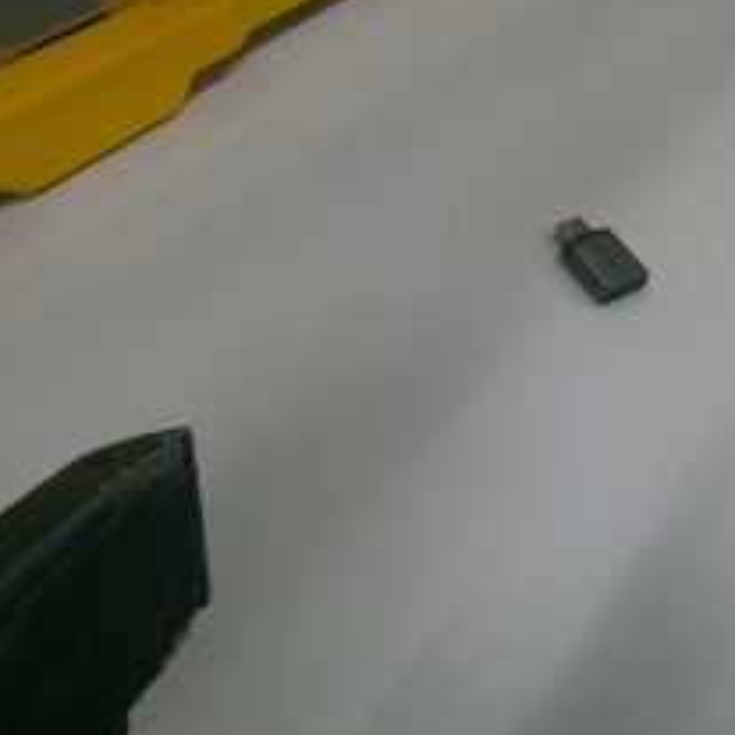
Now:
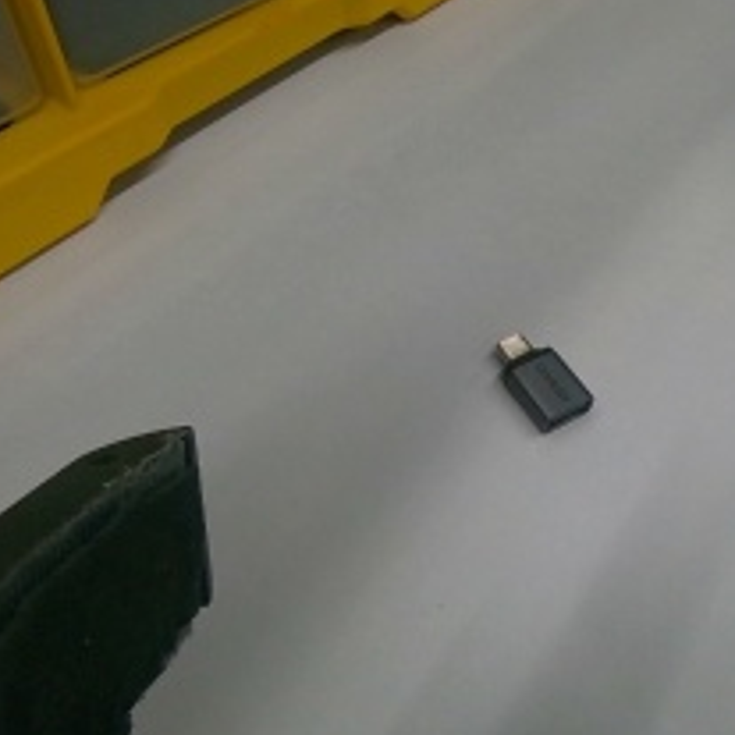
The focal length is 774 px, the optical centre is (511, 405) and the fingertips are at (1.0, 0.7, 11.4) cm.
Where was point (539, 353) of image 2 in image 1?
[597, 232]
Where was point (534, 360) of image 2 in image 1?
[592, 238]
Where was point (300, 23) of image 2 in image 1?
out of view
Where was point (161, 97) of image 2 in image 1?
out of view
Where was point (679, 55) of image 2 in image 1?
out of view
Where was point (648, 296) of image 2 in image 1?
[700, 189]
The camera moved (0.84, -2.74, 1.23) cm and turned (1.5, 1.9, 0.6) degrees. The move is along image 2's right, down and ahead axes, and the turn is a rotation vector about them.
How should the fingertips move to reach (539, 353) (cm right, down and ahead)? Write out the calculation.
Same point in image 1: (597, 232)
Lens distortion: small
With the camera's turn undone = (597, 232) rotated by (-1.5, -1.9, -0.6) degrees = (569, 253)
Shift in y = 253 - 353 = -100 px
Pixels from centre = 253 - 405 = -152 px
Depth = (focal length * move down - pixels from centre * move ahead) / shift = (774 * (-2.74) - (-152) * 1.23) / (-100) = (-2120.76 - (-186.96)) / (-100) = -1933.8 / (-100) = 19.3 cm
Right of the camera = (x - centre x) * depth / focal length = (539 - 511) * 19.3 / 774 = 0.7 cm
Down from the camera = (y - centre y) * depth / focal length = (353 - 405) * 19.3 / 774 = -1.3 cm
Offset = (right, down, depth) - fingertips = (0.7, -1.3, 19.3) - (1.0, 0.7, 11.4) = (-0.3, -2.0, 7.9) cm
Would the fingertips close on that exact spot? no
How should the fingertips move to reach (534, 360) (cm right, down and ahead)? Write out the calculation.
Same point in image 1: (592, 238)
Lens distortion: small
With the camera's turn undone = (592, 238) rotated by (-1.5, -1.9, -0.6) degrees = (564, 259)
Shift in y = 259 - 360 = -101 px
Pixels from centre = 259 - 405 = -146 px
Depth = (focal length * move down - pixels from centre * move ahead) / shift = (774 * (-2.74) - (-146) * 1.23) / (-101) = (-2120.76 - (-179.58)) / (-101) = -1941.18 / (-101) = 19.2 cm
Right of the camera = (x - centre x) * depth / focal length = (534 - 511) * 19.2 / 774 = 0.6 cm
Down from the camera = (y - centre y) * depth / focal length = (360 - 405) * 19.2 / 774 = -1.1 cm
Offset = (right, down, depth) - fingertips = (0.6, -1.1, 19.2) - (1.0, 0.7, 11.4) = (-0.4, -1.8, 7.8) cm
Would the fingertips close on that exact spot? no
